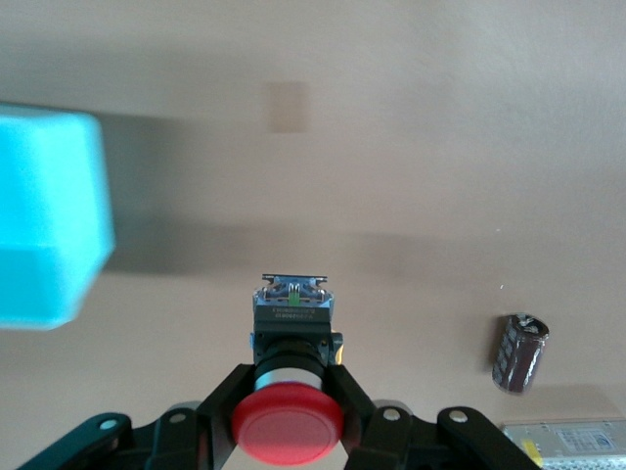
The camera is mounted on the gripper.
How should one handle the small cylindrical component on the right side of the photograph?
It should be grasped gently around its sides, without touching any terminals, in case it holds an electrical charge.
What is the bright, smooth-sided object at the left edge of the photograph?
It is a cyan, box-shaped object with rounded edges.
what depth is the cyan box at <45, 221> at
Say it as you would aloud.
Seven inches
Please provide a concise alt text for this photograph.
A wrist-camera view shows a black gripper above a plain pale surface with a few scattered objects.
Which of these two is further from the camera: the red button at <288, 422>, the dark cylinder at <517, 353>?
The dark cylinder
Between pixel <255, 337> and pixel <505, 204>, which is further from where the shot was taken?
Pixel <505, 204>
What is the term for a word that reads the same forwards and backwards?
Such a word is called a palindrome.
